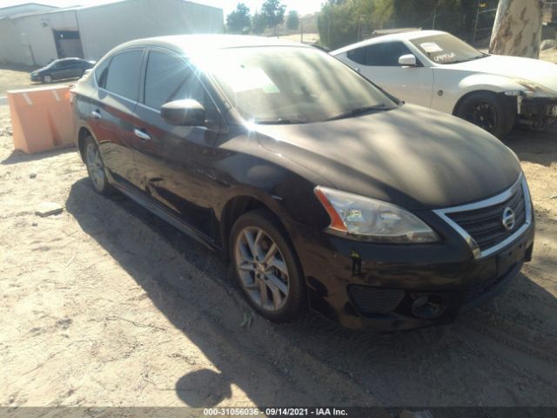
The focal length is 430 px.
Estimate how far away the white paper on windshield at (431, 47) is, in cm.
691.0
